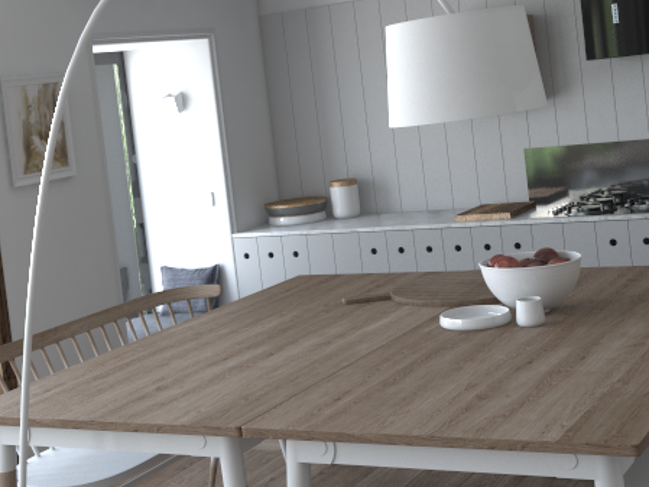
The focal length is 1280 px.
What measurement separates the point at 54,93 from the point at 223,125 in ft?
4.78

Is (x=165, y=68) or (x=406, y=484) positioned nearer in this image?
(x=406, y=484)

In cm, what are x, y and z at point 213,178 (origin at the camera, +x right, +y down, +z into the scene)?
(-61, -36, 700)

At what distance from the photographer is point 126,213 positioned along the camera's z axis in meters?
7.13

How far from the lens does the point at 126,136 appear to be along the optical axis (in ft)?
23.4

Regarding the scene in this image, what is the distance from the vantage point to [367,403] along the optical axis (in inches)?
125

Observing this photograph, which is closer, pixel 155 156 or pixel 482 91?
pixel 482 91

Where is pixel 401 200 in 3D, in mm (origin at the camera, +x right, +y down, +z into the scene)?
(421, -244, 7128)

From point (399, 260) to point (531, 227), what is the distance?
2.35ft

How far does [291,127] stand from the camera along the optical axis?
736cm

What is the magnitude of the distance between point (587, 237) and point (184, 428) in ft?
11.1

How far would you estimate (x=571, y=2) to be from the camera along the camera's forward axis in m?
6.51

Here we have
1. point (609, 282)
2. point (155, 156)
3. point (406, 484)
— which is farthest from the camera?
point (155, 156)

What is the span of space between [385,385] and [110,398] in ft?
2.50

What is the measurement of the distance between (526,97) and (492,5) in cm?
331

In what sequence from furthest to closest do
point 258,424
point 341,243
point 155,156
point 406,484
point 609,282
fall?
point 155,156
point 341,243
point 406,484
point 609,282
point 258,424

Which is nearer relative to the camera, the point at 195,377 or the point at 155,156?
the point at 195,377

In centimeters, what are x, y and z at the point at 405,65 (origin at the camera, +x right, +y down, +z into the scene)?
(22, -49, 354)

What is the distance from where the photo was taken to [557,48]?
6.59m

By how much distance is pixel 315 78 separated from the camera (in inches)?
285

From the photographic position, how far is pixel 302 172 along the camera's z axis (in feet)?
24.2

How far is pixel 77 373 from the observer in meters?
3.87

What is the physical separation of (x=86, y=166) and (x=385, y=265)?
5.45 ft
